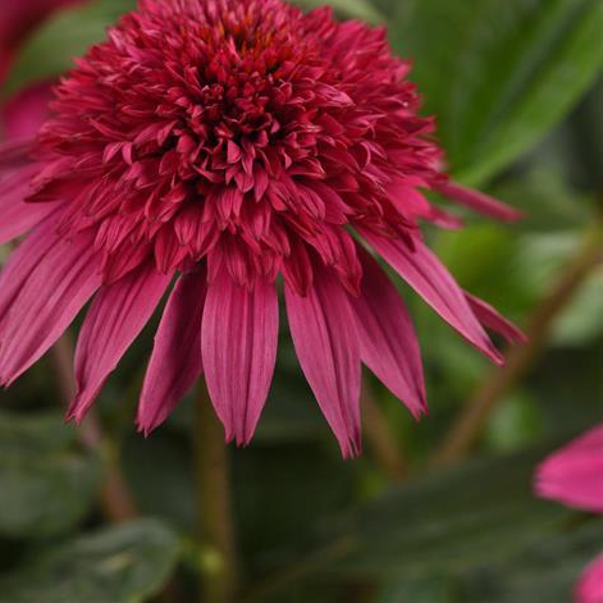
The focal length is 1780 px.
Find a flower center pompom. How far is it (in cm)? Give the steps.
Position in the image: (234, 137)
Endpoints: (39, 137), (430, 133)
Size in pixels = sqrt((430 - 39)**2 + (137 - 133)**2) = 391 px
True size ~ 5.2 cm
Depth = focal length * true size / size in pixels = 1780 * 5.2 / 391 = 23.7 cm
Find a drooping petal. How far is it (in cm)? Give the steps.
Position in the image: (330, 352)
Endpoints: (315, 270), (351, 455)
Size in pixels = sqrt((351 - 315)**2 + (455 - 270)**2) = 188 px
True size ~ 2.4 cm
Depth = focal length * true size / size in pixels = 1780 * 2.4 / 188 = 22.7 cm
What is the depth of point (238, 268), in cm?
23.0
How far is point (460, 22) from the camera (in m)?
0.34
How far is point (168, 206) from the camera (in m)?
0.23
